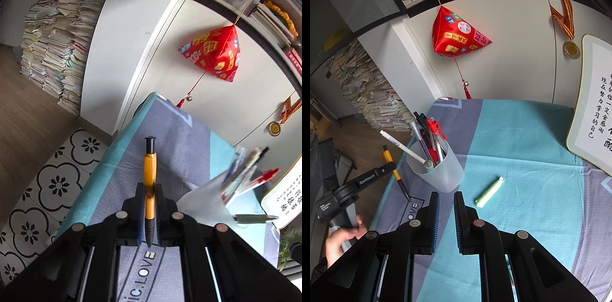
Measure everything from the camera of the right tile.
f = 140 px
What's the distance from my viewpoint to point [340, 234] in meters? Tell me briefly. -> 0.118 m from the camera.
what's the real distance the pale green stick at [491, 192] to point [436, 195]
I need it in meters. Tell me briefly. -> Close to 0.153 m.
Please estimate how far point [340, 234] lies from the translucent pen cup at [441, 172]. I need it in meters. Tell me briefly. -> approx 0.182 m
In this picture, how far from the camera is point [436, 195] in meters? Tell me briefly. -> Roughly 0.110 m.
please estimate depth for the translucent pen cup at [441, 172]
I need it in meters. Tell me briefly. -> About 0.212 m.
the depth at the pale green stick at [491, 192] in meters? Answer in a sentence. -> The pale green stick at [491, 192] sits about 0.240 m away.
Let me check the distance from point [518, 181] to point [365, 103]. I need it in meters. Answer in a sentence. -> The distance is about 1.441 m.
